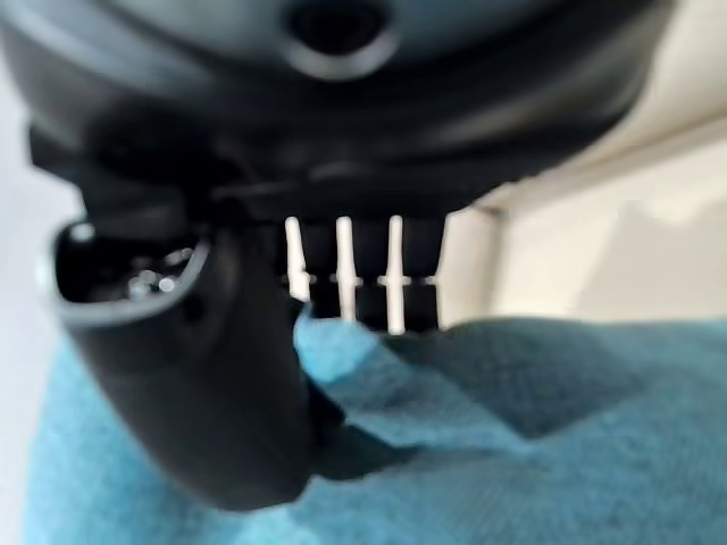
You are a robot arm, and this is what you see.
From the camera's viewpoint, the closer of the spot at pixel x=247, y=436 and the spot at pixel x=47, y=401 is the spot at pixel x=247, y=436.
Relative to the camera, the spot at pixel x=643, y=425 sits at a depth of 10.8 centimeters.
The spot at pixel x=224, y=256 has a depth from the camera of 7.0 centimeters.
